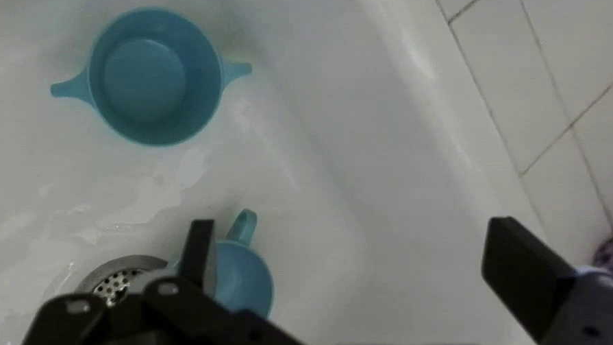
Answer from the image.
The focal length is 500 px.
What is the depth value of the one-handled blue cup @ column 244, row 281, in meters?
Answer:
0.46
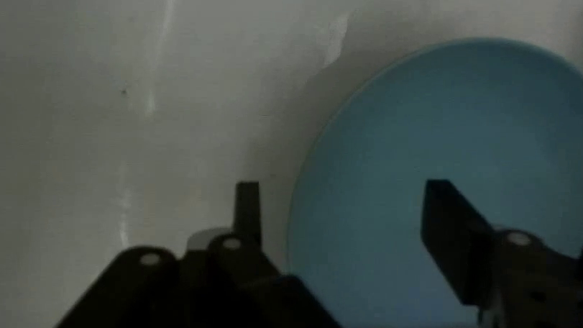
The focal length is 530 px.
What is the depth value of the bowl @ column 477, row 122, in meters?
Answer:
0.22
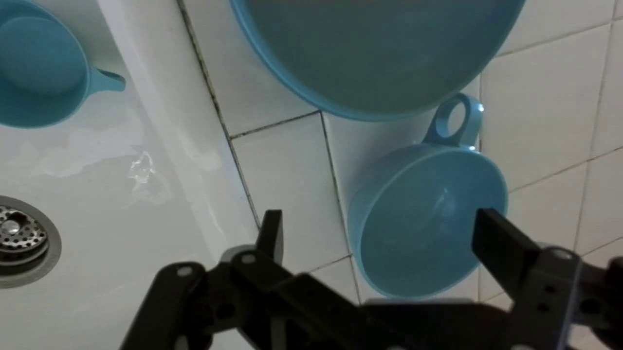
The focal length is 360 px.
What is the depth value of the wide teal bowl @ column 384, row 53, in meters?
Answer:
0.19
